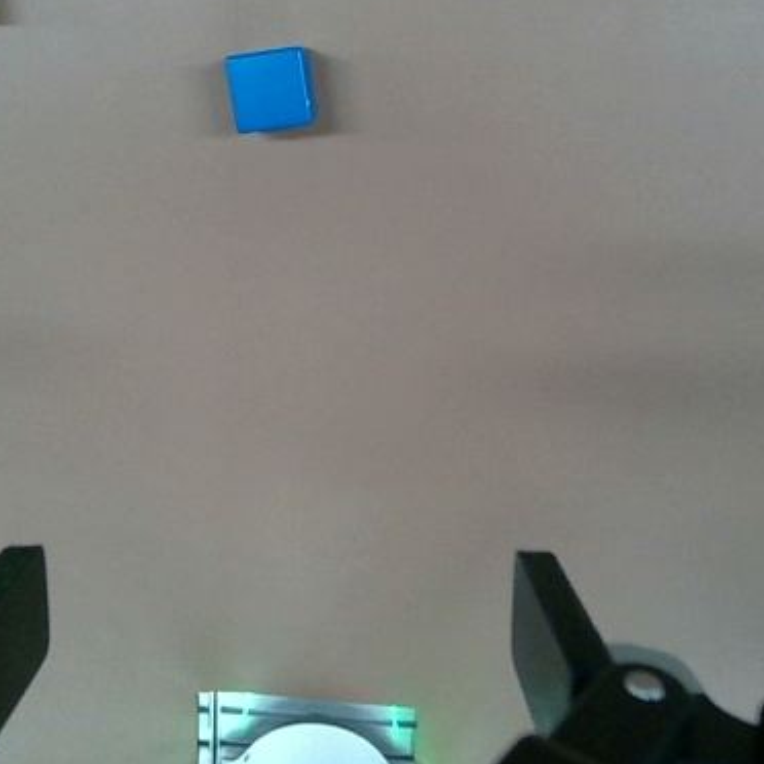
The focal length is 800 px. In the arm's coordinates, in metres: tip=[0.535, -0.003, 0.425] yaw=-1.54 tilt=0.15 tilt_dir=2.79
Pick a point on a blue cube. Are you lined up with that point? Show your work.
Blue cube: at (270, 87)
Where the gripper would land: (353, 214)
Error right in the image ≈ -0.050 m
Error up in the image ≈ 0.092 m
Image right, in the arm's axes = (cos(yaw), sin(yaw)) = (cos(-1.54), sin(-1.54)) = (0.031, -1.000)
Image up, in the arm's axes = (-sin(yaw), cos(yaw)) = (1.000, 0.031)
Move = error right × image right + error up × image up = -0.050 × (0.031, -1.000) + 0.092 × (1.000, 0.031) = (0.090, 0.053) m
Target = tip + move = (0.535, -0.003) + (0.090, 0.053) = (0.625, 0.050) m
Length of the move = √(0.090² + 0.053²) = 0.104 m
Lined up (within 0.02 m)? 0.104 ≥ 0.02, so no
